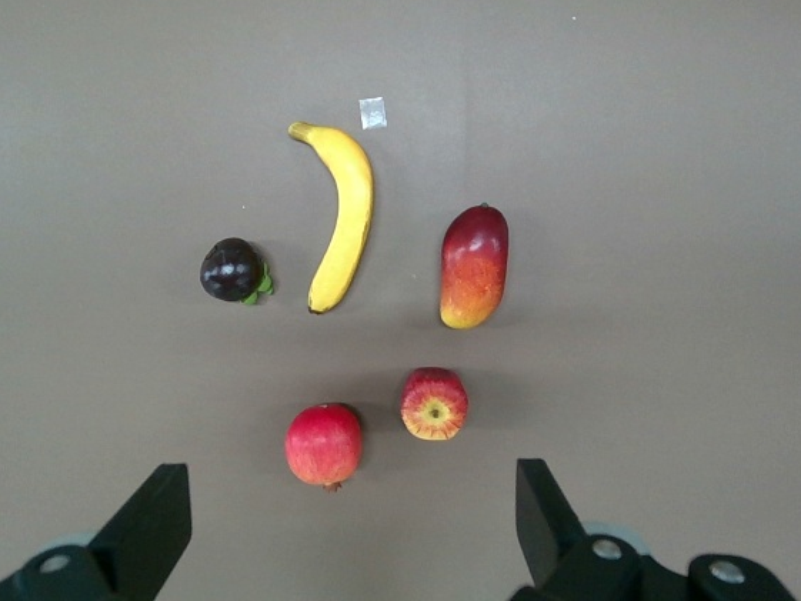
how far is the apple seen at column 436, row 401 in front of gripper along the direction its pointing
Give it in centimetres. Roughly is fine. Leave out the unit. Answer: 35
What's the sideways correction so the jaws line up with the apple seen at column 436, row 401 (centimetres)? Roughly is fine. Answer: right by 5
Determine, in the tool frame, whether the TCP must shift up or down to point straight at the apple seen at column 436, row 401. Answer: down
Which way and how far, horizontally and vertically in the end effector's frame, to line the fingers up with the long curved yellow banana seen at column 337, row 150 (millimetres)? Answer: left by 42, up by 139
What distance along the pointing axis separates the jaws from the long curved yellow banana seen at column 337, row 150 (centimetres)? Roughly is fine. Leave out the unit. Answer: 38
